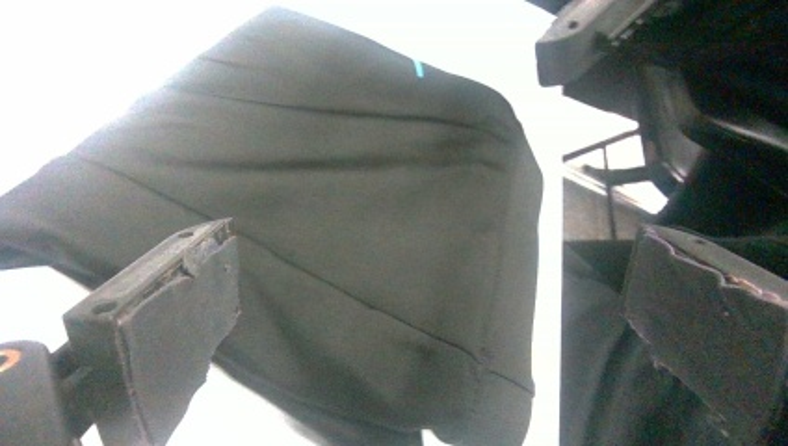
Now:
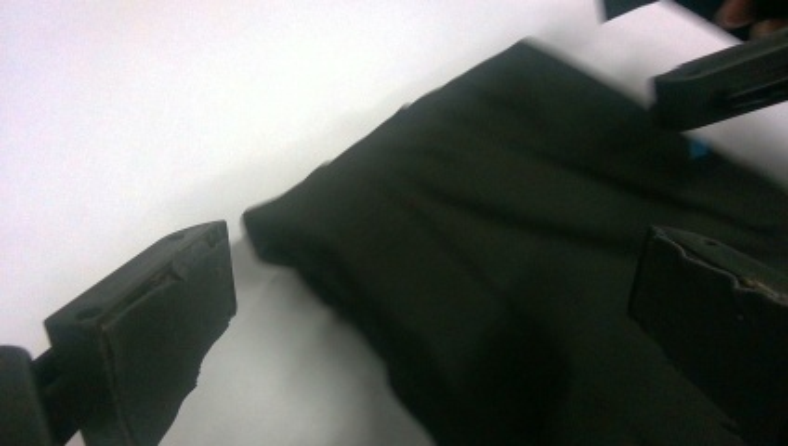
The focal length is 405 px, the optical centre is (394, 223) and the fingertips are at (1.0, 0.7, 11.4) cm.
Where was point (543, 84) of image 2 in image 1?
[290, 42]
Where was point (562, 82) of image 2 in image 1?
[312, 38]
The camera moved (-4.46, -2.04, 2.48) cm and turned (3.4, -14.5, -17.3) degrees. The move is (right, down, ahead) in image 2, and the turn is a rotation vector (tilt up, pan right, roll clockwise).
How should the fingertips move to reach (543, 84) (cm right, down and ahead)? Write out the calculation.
Same point in image 1: (290, 42)
Lens distortion: small
Corrected for the turn = (290, 42) rotated by (-3.4, 14.5, 17.3) degrees = (447, 66)
Shift in x = 447 - 543 = -96 px
Pixels from centre = 447 - 394 = 53 px
Depth = (focal length * move right - pixels from centre * move ahead) / shift = (405 * (-4.46) - 53 * 2.48) / (-96) = (-1806.3 - 131.44) / (-96) = -1937.74 / (-96) = 20.2 cm
Right of the camera = (x - centre x) * depth / focal length = (543 - 394) * 20.2 / 405 = 7.4 cm
Down from the camera = (y - centre y) * depth / focal length = (84 - 223) * 20.2 / 405 = -6.9 cm
From the fingertips = (right, down, depth) - fingertips = (7.4, -6.9, 20.2) - (1.0, 0.7, 11.4) = (6.4, -7.6, 8.8) cm
Would the fingertips close on that exact spot? no
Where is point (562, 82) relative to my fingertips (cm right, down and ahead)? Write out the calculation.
Same point in image 1: (312, 38)
Lens distortion: small
Corrected for the turn = (312, 38) rotated by (-3.4, 14.5, 17.3) degrees = (468, 66)
Shift in x = 468 - 562 = -94 px
Pixels from centre = 468 - 394 = 74 px
Depth = (focal length * move right - pixels from centre * move ahead) / shift = (405 * (-4.46) - 74 * 2.48) / (-94) = (-1806.3 - 183.52) / (-94) = -1989.82 / (-94) = 21.2 cm
Right of the camera = (x - centre x) * depth / focal length = (562 - 394) * 21.2 / 405 = 8.8 cm
Down from the camera = (y - centre y) * depth / focal length = (82 - 223) * 21.2 / 405 = -7.4 cm
From the fingertips = (right, down, depth) - fingertips = (8.8, -7.4, 21.2) - (1.0, 0.7, 11.4) = (7.8, -8.1, 9.8) cm
Would the fingertips close on that exact spot? no
